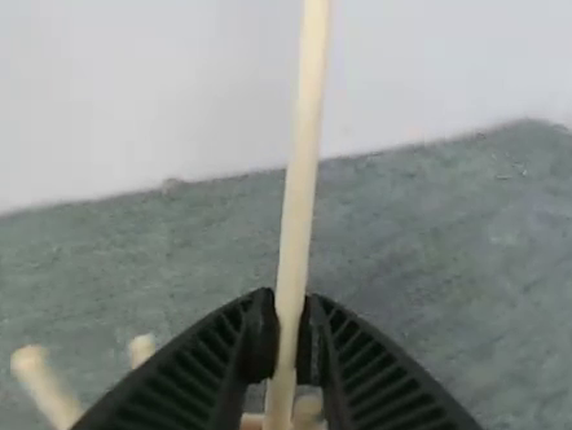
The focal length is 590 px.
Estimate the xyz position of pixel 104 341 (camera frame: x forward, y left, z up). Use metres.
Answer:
(0.318, 0.096, -0.066)

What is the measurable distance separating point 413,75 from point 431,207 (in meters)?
0.09

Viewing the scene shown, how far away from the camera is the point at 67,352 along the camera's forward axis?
1.033 feet

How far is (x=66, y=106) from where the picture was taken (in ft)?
1.11

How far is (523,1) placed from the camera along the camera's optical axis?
371mm

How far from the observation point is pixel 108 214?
14.52 inches

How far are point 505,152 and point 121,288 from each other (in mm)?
276

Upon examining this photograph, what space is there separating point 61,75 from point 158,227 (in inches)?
4.04

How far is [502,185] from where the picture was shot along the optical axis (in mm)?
398

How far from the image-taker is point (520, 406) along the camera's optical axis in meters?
0.31

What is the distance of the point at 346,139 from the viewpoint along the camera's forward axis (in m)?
0.43

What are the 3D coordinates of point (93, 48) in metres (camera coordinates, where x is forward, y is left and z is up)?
(0.314, 0.101, 0.088)

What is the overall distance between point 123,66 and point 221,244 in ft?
0.38

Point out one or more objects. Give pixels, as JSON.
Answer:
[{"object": "chopstick", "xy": [302, 152]}]

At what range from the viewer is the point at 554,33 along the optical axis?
0.40 metres
